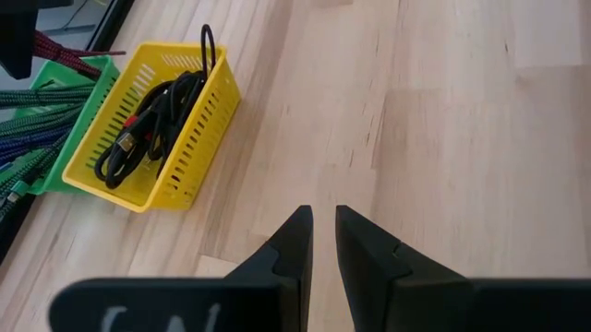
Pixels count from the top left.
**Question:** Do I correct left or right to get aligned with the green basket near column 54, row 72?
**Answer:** left

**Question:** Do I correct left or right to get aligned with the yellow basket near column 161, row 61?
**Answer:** left

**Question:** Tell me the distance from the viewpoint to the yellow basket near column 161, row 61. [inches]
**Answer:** 11.9 inches

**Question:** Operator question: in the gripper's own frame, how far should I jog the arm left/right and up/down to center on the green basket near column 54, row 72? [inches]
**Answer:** left by 11.8 inches and up by 1.7 inches

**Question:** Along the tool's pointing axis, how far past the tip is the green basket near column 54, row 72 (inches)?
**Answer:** 10.7 inches

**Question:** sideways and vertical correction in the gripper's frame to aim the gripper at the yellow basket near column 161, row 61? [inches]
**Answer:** left by 5.9 inches and up by 2.2 inches

